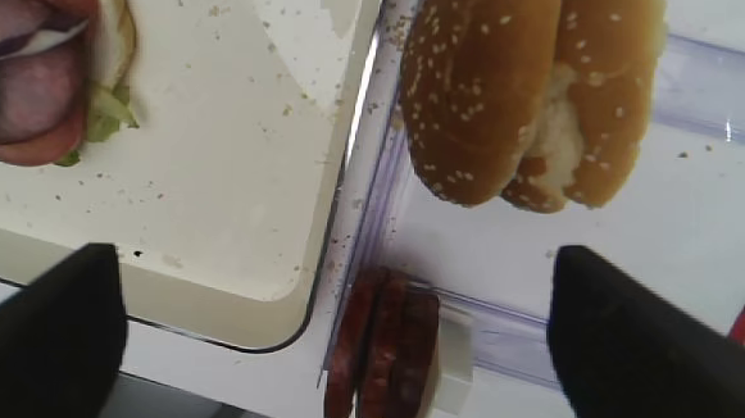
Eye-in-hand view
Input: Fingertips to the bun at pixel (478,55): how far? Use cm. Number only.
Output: 7.6
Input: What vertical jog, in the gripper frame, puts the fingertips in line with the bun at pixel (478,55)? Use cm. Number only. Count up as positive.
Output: 3.0
